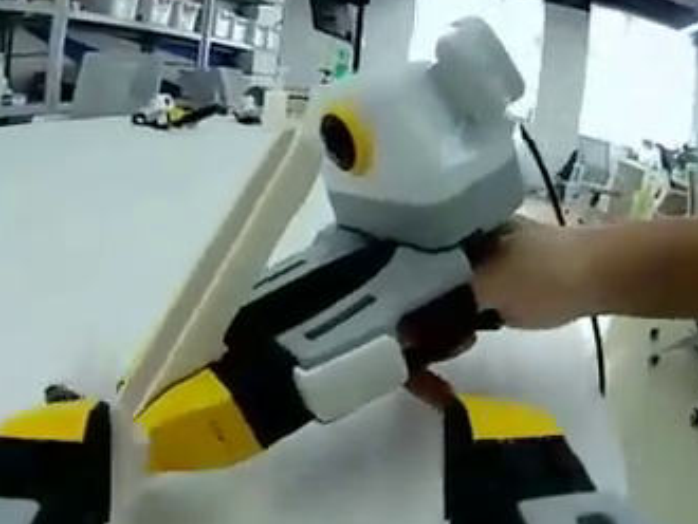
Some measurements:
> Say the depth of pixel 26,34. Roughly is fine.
202 cm
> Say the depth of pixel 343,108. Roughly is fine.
15 cm
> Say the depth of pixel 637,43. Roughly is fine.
435 cm
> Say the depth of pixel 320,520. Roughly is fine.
14 cm
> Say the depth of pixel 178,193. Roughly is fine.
50 cm
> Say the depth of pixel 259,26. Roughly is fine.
369 cm
